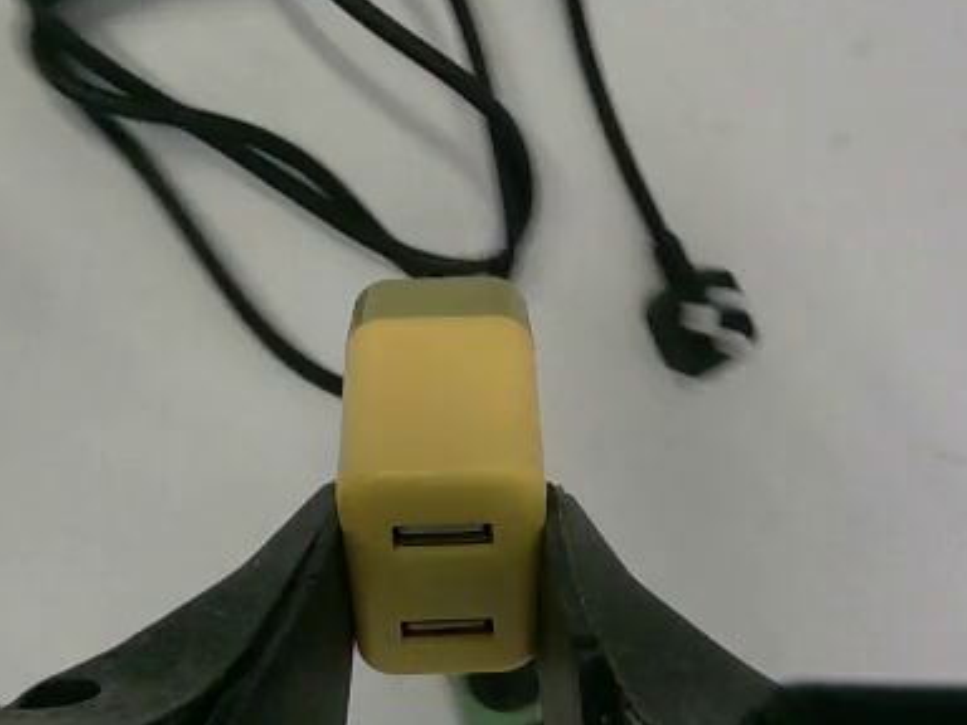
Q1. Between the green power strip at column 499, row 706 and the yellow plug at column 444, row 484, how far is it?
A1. Estimated: 27.3cm.

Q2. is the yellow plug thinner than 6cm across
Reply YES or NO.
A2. YES.

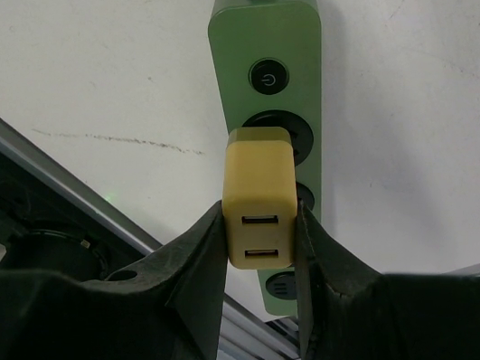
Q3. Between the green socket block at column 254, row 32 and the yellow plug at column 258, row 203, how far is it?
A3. Estimated: 6.8cm.

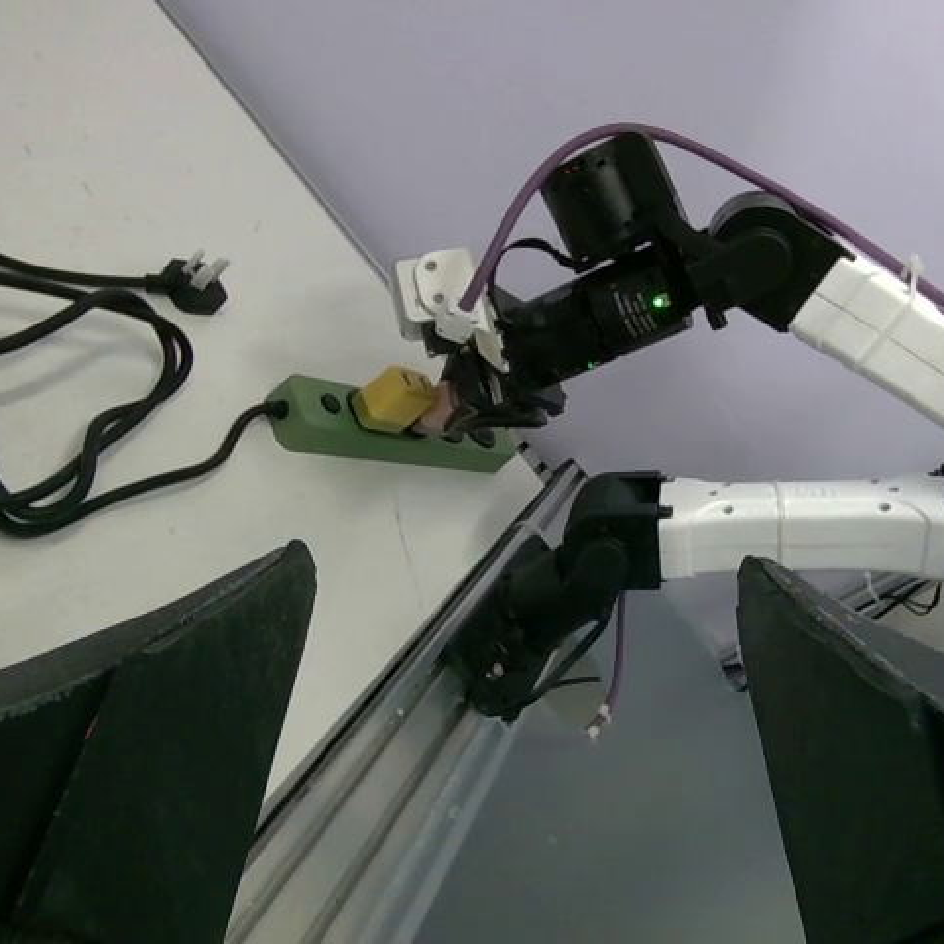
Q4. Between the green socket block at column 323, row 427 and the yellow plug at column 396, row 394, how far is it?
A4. Estimated: 5.4cm.

